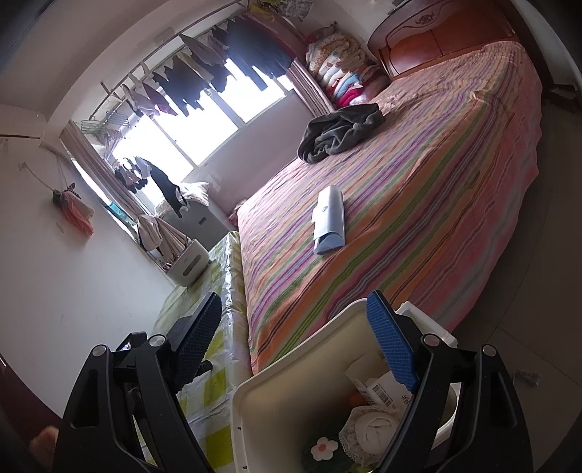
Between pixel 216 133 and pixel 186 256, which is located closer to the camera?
pixel 186 256

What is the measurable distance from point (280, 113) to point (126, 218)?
218.1cm

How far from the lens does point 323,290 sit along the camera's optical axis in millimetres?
298

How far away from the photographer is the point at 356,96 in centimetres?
197.6

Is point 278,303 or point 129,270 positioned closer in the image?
point 278,303

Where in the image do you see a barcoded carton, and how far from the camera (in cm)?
(382,391), 19.0 cm

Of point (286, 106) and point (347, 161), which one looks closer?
point (347, 161)

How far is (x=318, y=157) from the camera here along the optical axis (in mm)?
882

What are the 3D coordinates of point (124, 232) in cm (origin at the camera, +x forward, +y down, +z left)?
(144.5, -4.5, 136.6)

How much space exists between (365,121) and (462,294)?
0.624 meters

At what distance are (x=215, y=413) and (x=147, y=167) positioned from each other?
2.068 meters

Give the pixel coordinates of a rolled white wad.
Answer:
(377,426)

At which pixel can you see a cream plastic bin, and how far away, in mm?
[287,400], 230 mm

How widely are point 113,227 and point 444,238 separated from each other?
1945mm

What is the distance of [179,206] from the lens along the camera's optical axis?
1882mm

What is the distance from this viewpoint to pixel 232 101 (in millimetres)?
2409

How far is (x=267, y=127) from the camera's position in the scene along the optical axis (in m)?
2.579

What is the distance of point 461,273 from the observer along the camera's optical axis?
1.147 feet

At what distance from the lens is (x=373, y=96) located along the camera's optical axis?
73.34 inches

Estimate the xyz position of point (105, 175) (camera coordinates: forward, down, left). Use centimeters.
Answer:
(139.2, -54.8, 164.6)
